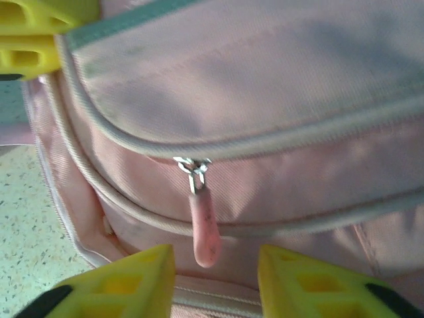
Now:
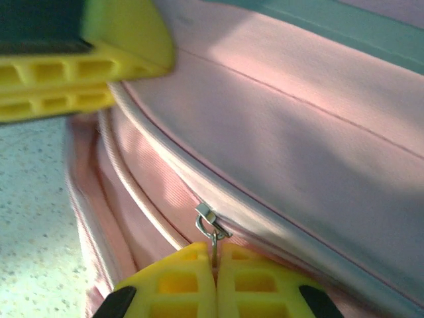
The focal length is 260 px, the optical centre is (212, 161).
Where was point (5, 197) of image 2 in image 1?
out of view
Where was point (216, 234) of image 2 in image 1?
moved
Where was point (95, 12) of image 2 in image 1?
out of view
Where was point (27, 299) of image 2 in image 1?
out of view
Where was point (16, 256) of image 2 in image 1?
out of view
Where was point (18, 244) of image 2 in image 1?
out of view
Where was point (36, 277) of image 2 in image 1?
out of view
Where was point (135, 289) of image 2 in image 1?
on the gripper
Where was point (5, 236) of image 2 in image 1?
out of view
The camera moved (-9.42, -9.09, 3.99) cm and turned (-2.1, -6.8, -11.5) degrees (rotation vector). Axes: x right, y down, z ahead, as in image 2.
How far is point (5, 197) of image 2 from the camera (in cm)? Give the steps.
In image 1: out of view, so can't triangulate
Estimated depth ~ 20.6 cm
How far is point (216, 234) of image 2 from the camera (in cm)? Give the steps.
In image 1: it moved, so can't triangulate
Estimated depth ~ 8.7 cm
